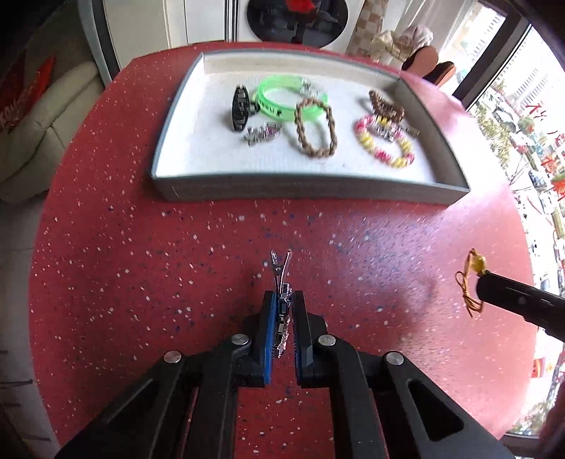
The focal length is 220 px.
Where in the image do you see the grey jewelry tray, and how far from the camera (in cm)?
(307, 189), 15.1 cm

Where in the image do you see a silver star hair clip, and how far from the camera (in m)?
(281, 279), 0.138 m

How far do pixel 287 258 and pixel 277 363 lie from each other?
7.1 centimetres

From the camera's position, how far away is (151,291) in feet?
0.42

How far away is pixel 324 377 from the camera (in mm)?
64

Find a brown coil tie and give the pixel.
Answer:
[385, 104]

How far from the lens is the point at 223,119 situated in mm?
181

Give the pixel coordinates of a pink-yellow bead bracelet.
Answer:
[385,147]

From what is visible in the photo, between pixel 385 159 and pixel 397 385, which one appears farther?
pixel 385 159

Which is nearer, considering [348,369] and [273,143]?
[348,369]

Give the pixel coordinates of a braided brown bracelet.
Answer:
(315, 129)

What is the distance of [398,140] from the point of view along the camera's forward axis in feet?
0.66

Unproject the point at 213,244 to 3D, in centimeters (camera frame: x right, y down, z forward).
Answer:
(-5.0, 0.2, 14.6)

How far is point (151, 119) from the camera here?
17.8cm

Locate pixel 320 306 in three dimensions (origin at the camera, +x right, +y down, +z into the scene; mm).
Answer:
(24, 44, 142)

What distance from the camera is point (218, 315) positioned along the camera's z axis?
13.2cm

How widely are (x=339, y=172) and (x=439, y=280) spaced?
13.6 centimetres

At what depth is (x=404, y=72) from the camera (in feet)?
1.01

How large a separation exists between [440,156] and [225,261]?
25.6cm

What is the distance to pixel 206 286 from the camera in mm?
136

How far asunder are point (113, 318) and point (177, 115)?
174mm

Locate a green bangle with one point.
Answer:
(283,99)

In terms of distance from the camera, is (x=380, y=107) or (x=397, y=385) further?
(x=380, y=107)
